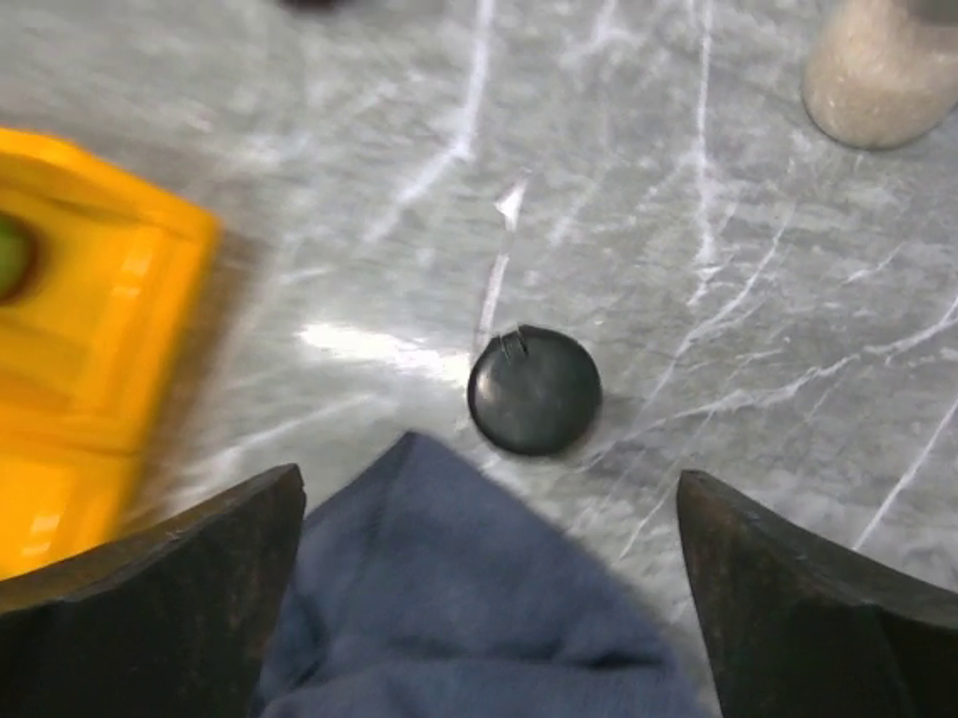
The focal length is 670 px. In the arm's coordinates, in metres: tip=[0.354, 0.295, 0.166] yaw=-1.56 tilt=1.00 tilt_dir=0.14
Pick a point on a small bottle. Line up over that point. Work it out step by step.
Small bottle: at (889, 71)
Where the gripper would land: (566, 479)
Error right in the image ≈ 0.128 m
Error up in the image ≈ 0.152 m
Image right, in the arm's axes = (cos(yaw), sin(yaw)) = (cos(-1.56), sin(-1.56)) = (0.011, -1.000)
Image up, in the arm's axes = (-sin(yaw), cos(yaw)) = (1.000, 0.011)
Move = error right × image right + error up × image up = 0.128 × (0.011, -1.000) + 0.152 × (1.000, 0.011) = (0.153, -0.126) m
Target = tip + move = (0.354, 0.295) + (0.153, -0.126) = (0.507, 0.169) m
Distance to move = √(0.153² + (-0.126)²) = 0.198 m
Already lined up (within 0.02 m)? 0.198 ≥ 0.02, so no
